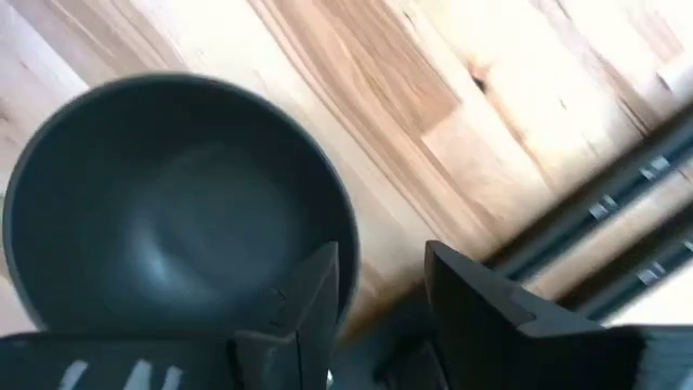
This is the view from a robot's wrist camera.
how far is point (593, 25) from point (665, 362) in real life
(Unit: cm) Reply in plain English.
As the crow flies, point (665, 362) to point (593, 25) is 22.9 centimeters.
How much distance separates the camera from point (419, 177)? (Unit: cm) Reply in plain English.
Measured from the camera, point (419, 177) is 21.6 centimeters away.
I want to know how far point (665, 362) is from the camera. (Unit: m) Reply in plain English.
The range from the camera to point (665, 362) is 0.035 meters.
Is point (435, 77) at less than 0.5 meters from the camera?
yep
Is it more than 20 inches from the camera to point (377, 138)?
nope
